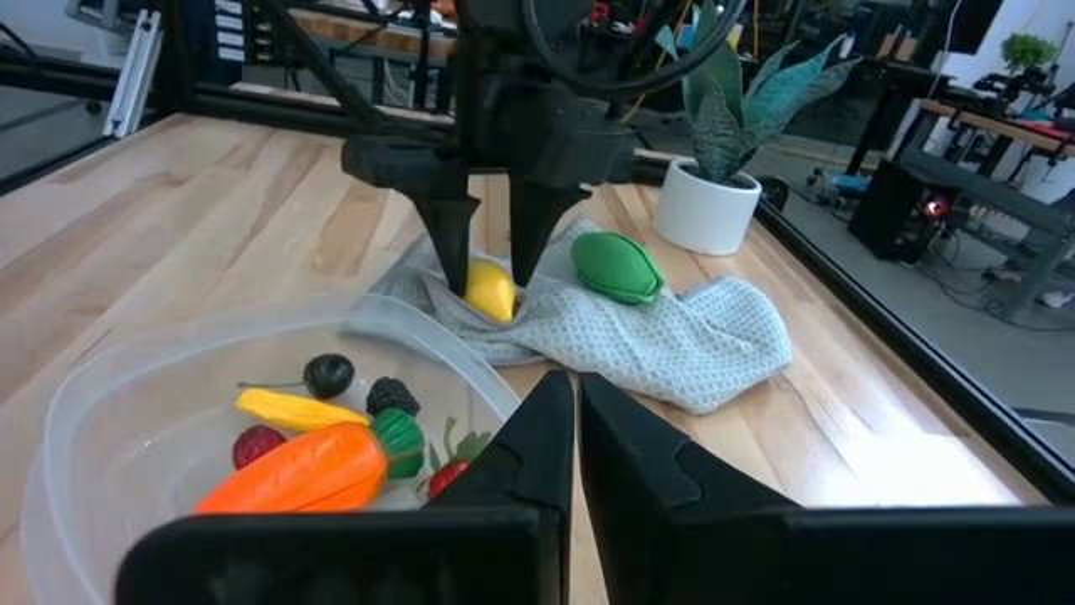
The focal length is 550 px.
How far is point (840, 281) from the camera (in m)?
0.549
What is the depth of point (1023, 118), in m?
3.299
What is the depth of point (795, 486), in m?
0.310
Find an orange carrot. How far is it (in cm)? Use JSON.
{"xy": [303, 471], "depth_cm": 19.6}
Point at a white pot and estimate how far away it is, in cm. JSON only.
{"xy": [714, 192], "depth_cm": 54.5}
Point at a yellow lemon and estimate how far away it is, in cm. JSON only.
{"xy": [489, 289], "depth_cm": 37.1}
